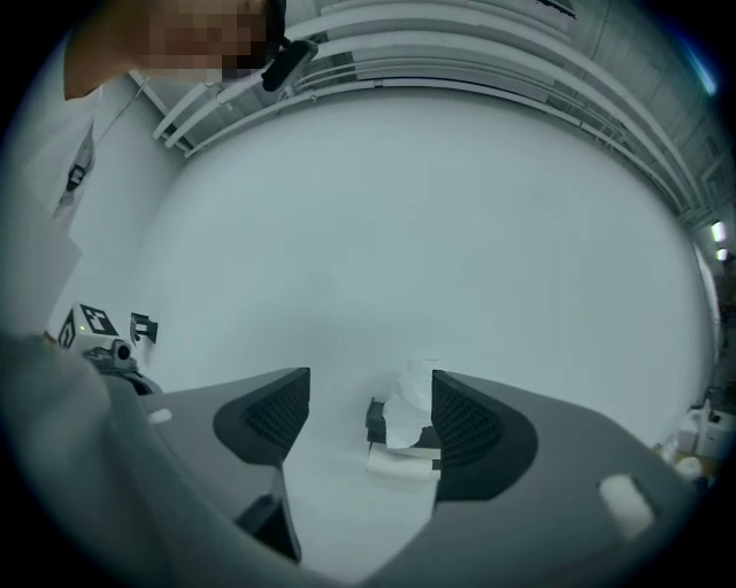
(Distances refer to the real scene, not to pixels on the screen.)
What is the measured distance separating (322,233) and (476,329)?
1.406 ft

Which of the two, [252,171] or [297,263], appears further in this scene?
[252,171]

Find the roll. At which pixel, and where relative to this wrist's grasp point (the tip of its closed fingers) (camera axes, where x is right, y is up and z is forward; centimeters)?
[411, 403], offset (6.6, -10.5, 10.8)

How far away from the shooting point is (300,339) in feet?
1.199

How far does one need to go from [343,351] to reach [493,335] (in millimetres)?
311

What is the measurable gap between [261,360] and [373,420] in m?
0.296

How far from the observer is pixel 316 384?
0.331 meters

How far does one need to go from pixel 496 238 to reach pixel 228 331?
0.749 metres

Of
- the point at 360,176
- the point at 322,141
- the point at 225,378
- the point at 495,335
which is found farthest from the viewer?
the point at 322,141

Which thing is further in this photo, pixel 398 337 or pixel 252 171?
pixel 252 171

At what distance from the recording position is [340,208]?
1.499ft

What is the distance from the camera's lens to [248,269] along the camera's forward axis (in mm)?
450

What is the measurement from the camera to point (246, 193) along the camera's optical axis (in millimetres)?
577

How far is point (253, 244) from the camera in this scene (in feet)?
1.565

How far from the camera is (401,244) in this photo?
15.57 inches

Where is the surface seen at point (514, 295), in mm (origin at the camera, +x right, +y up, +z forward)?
(321, -11, 317)

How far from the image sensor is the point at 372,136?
559 millimetres

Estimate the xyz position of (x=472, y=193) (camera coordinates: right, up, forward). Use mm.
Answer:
(291, 275, 411)
